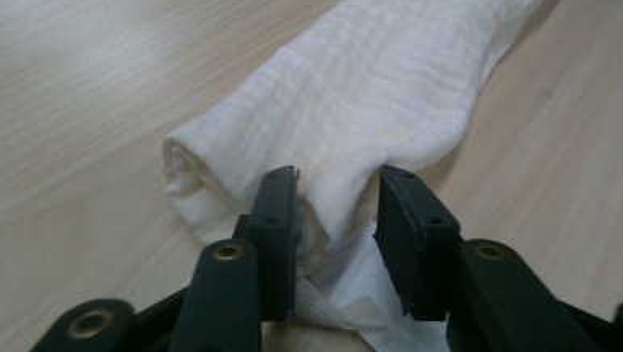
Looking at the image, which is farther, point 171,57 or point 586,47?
point 586,47

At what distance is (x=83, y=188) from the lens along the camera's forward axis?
11.9 cm

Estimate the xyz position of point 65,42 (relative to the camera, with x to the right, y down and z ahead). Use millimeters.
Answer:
(-112, -61, 155)

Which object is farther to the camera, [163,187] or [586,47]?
[586,47]

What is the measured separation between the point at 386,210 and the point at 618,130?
0.139 m

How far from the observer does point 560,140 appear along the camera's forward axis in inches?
6.03

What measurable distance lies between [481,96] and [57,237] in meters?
0.177

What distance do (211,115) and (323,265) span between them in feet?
0.192

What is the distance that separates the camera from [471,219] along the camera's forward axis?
129 mm

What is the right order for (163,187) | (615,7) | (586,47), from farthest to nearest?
(615,7)
(586,47)
(163,187)

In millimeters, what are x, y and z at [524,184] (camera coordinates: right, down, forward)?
(84, 3, 139)

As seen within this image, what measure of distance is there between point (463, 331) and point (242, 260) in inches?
1.76

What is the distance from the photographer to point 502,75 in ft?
0.565

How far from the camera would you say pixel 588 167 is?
0.147 m

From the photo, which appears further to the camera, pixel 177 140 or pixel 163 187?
pixel 163 187

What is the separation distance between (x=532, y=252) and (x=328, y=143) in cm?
8.1

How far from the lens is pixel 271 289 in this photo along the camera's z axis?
2.88 inches

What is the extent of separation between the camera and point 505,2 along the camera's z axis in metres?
0.184

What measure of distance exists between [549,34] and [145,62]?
0.689ft

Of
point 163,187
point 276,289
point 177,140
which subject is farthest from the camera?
point 163,187

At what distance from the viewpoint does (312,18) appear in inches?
7.13

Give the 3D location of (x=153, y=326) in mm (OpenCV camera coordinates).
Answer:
(-28, 26, 61)

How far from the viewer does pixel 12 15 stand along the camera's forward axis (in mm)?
162
